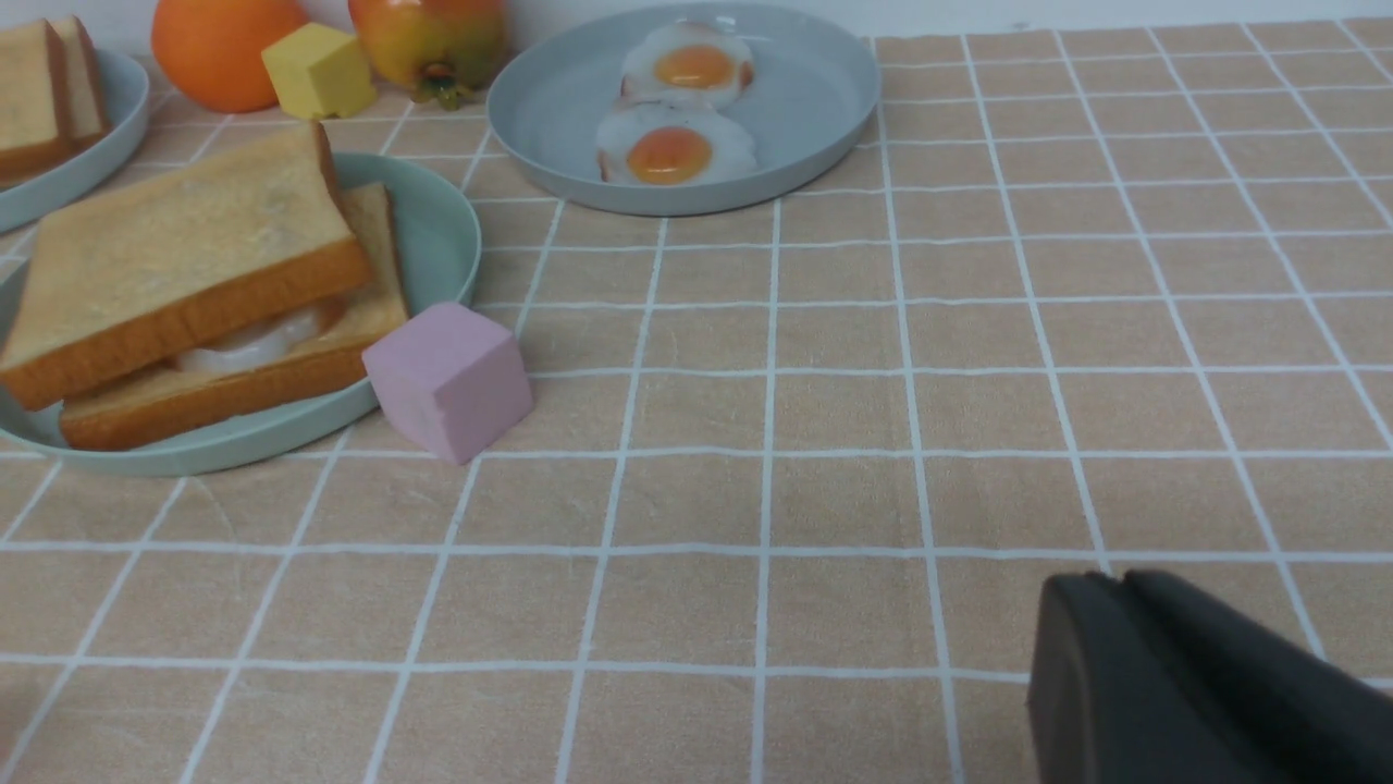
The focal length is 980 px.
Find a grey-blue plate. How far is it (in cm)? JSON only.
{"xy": [805, 107], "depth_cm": 48.1}
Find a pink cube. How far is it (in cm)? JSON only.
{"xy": [447, 374], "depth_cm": 30.5}
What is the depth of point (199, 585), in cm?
29.5
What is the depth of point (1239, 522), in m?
0.285
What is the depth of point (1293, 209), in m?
0.394
